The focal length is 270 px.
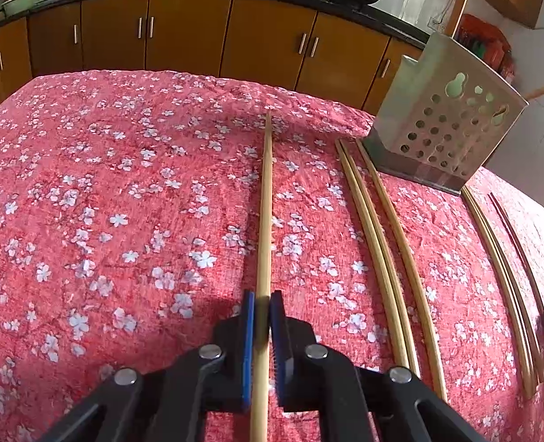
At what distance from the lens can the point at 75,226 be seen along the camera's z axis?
12.8cm

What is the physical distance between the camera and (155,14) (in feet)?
2.90

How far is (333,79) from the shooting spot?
1204 mm

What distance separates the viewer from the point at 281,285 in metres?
0.14

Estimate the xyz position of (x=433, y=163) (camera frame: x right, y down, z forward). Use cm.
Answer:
(16.0, -5.8, 23.3)

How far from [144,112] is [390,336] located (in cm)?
26.2

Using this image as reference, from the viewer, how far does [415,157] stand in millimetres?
229

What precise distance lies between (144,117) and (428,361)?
0.28 meters

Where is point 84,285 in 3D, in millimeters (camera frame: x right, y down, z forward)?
(-93, 31, 109)

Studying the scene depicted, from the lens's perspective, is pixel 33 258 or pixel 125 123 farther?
pixel 125 123

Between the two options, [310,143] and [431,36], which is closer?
[431,36]

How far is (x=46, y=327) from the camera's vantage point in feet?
0.29

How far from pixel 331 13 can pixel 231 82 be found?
1.06 metres

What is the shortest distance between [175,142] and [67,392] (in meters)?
0.18

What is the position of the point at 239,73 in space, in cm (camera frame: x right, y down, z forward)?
(-15.0, -71.4, 117.1)

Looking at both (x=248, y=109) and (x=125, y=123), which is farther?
(x=248, y=109)

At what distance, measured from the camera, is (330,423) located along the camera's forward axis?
0.04m

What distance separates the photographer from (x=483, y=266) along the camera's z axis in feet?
0.64

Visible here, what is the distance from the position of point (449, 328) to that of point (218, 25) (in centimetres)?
130.9

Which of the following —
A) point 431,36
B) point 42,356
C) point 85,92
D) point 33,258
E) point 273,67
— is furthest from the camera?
point 273,67

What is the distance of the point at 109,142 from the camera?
0.601 feet

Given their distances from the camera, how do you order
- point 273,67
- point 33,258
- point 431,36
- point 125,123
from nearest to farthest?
point 33,258 < point 431,36 < point 125,123 < point 273,67

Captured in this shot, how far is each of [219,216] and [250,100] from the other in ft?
0.56
